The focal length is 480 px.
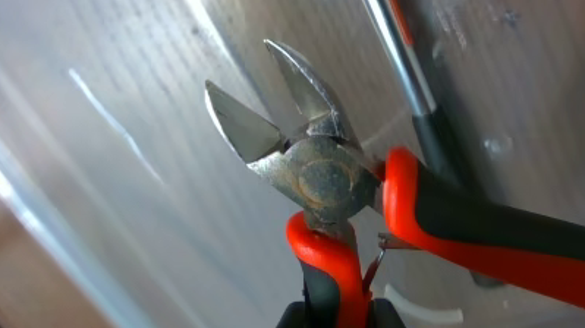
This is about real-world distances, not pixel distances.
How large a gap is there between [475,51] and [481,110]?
0.073ft

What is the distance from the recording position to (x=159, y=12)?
7.71 inches

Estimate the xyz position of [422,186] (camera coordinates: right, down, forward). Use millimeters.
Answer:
(21, 4, 75)

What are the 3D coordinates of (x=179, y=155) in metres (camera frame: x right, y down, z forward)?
(-0.051, -0.004, 0.226)

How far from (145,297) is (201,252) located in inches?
2.24

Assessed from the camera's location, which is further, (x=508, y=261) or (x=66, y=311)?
(x=66, y=311)

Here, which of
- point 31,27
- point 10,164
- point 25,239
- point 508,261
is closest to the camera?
point 508,261

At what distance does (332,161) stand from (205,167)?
15.3 centimetres

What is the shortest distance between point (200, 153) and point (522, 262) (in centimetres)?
16.8

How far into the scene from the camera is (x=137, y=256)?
0.874ft

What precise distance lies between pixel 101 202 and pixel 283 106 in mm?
120

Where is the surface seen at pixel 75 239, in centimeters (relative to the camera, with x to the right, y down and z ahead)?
(-12.0, 4.2, 27.5)

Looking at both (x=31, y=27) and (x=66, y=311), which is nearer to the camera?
(x=31, y=27)

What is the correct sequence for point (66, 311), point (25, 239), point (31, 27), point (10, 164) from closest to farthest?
point (31, 27)
point (10, 164)
point (25, 239)
point (66, 311)

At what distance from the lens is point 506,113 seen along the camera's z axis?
0.170 m

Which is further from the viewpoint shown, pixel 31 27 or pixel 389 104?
pixel 31 27

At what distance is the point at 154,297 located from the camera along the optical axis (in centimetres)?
27.8

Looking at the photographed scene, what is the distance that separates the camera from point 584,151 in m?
0.167

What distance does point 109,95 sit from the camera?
0.730ft

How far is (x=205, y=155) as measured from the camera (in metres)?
0.221

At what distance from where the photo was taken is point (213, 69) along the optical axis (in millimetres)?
200

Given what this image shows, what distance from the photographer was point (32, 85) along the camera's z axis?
0.766 feet

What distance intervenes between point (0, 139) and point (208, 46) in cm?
13.5
